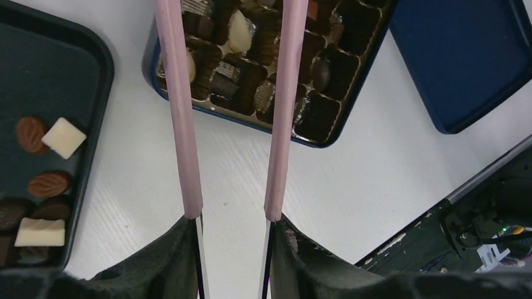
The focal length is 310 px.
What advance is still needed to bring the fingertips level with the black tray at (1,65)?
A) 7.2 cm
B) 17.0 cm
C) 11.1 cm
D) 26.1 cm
B
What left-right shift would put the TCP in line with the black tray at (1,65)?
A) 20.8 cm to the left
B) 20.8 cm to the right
A
